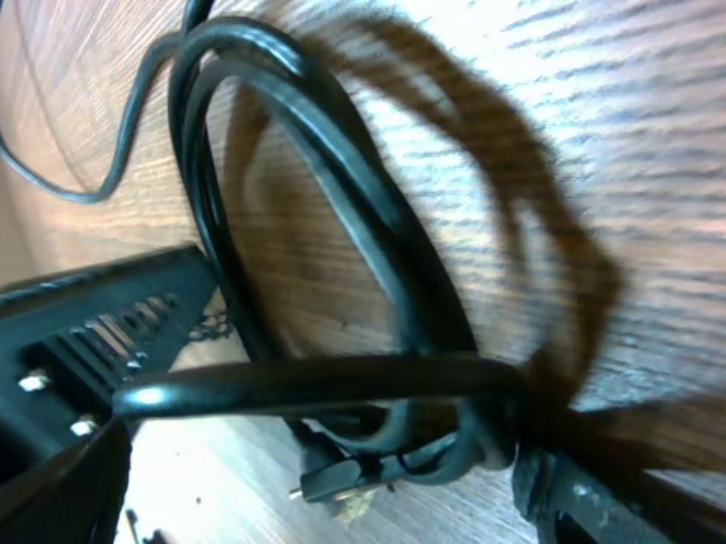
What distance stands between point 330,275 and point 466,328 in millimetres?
50

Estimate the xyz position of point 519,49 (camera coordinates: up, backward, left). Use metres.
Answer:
(0.035, -0.078, -0.024)

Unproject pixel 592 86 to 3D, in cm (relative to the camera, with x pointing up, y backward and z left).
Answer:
(2.7, -7.2, -3.3)

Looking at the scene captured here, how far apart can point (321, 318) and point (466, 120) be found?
7.5cm

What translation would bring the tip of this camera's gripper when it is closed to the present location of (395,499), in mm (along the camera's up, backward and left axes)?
(-32, -48, -16)

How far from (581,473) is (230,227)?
0.132m

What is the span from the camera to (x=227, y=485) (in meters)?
0.269

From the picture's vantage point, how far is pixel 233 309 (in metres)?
0.173

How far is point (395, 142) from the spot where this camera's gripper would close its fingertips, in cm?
6.3

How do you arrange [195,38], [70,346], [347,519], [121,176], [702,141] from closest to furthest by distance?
[702,141]
[195,38]
[70,346]
[347,519]
[121,176]

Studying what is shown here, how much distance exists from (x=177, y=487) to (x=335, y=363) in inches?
14.42

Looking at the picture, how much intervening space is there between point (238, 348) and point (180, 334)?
35 mm

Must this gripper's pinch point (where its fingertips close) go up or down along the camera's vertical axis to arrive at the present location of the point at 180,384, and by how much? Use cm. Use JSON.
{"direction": "up", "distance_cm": 1.8}

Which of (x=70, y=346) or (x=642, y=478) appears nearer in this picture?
(x=642, y=478)

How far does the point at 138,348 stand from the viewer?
15.7 cm

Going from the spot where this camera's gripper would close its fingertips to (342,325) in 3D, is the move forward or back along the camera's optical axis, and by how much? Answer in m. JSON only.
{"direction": "forward", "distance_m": 0.042}

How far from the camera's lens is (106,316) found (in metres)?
0.150

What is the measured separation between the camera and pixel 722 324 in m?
0.069

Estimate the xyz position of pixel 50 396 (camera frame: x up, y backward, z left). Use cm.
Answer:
(-3.8, -14.3, 9.5)

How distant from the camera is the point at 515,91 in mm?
80

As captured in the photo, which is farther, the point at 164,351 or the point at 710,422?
the point at 164,351

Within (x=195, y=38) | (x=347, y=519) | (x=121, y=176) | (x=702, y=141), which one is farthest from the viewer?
(x=121, y=176)

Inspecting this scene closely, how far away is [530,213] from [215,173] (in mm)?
111

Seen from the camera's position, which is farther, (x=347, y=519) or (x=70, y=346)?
(x=347, y=519)

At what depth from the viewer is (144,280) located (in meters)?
0.155

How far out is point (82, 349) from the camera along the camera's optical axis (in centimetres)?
14.8

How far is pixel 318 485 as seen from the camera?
144 mm
